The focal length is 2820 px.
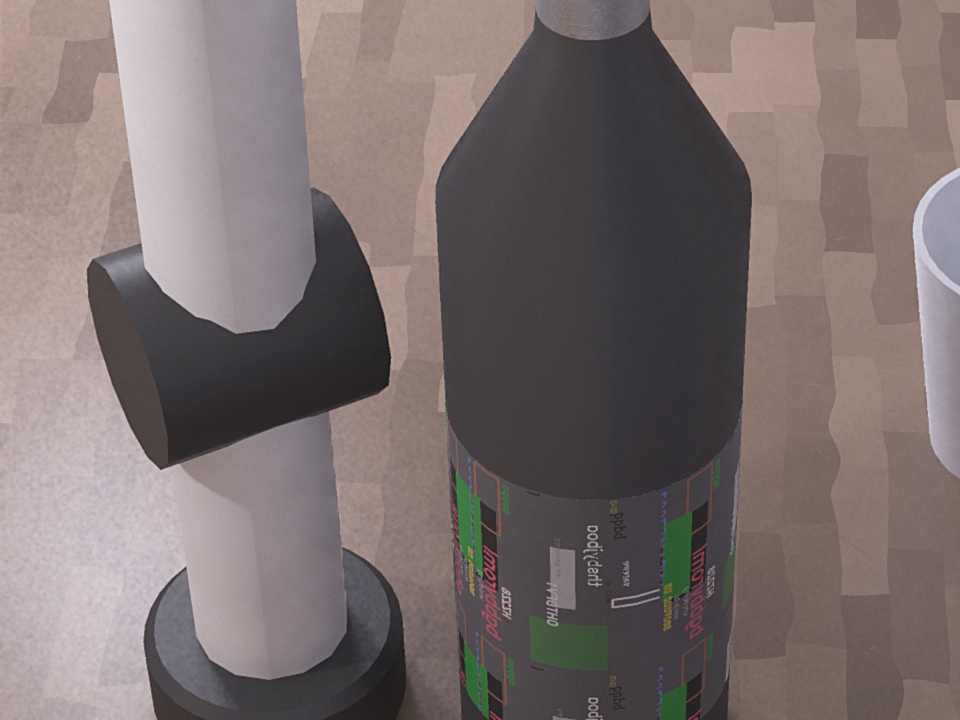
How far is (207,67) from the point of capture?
744mm

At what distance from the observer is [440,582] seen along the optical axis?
0.992 metres

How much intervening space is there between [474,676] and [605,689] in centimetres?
5.0

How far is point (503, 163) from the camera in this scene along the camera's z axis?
2.471ft

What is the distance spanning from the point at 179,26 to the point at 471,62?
1.600ft

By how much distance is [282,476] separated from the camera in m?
0.856

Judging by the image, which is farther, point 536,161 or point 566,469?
point 566,469

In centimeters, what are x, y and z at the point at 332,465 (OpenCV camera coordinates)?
(-4.6, 3.3, 88.3)

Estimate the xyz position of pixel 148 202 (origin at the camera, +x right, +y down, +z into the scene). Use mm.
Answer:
(-93, -44, 790)

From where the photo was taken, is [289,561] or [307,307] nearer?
[307,307]

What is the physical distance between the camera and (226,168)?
2.525 ft

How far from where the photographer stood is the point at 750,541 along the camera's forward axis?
3.289 feet

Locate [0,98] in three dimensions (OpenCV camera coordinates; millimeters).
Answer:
(-205, -112, 1207)

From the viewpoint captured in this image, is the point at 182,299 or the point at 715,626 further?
the point at 715,626

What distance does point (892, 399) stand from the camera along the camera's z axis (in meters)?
1.054

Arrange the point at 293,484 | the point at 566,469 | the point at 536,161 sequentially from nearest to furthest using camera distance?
the point at 536,161, the point at 566,469, the point at 293,484

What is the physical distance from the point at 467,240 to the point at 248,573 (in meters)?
0.169

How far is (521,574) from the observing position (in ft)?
2.734

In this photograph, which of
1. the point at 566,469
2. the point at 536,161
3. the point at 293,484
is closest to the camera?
the point at 536,161

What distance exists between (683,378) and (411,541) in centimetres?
24.8

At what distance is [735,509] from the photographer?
33.54 inches

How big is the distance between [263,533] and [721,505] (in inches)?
5.64

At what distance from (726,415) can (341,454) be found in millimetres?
262
